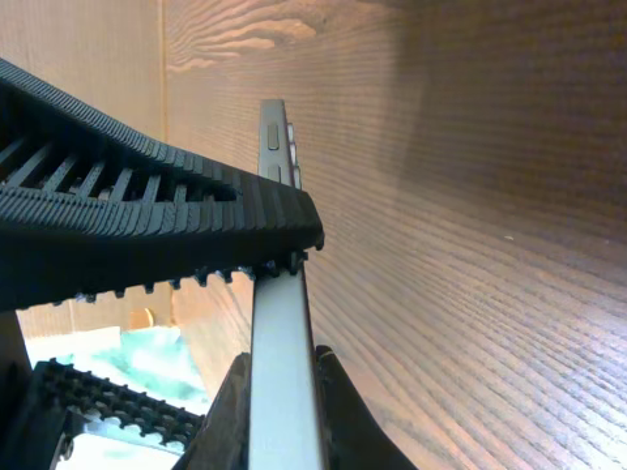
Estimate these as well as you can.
**How far into the scene is point 443,256, counting from the camera?**
Point 443,256 is at a depth of 18.0 centimeters.

**Let me check the distance from point 410,304 to point 199,383.**
Between point 410,304 and point 199,383, the distance is 83.5 centimeters.

**how far is it point 443,256 to point 129,317**
The segment joining point 443,256 and point 129,317 has a length of 76.7 centimeters.

**Distance of point 199,383 from the lens?**
From the lens, point 199,383 is about 92.2 centimeters away.

